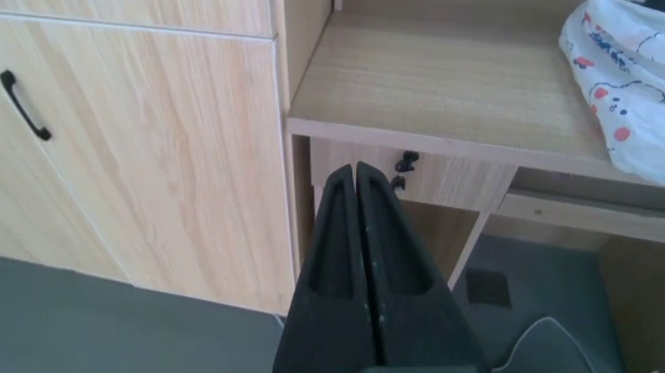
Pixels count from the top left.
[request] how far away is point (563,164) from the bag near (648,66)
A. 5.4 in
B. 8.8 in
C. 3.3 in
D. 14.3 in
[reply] A.
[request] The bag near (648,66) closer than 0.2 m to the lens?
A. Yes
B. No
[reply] B.
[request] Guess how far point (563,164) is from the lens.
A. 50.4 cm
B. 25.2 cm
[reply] A.
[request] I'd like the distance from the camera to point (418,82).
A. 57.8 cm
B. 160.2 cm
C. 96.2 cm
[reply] A.
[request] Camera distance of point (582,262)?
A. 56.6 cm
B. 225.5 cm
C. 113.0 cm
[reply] C.
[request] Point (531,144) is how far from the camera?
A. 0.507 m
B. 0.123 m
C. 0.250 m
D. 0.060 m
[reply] A.
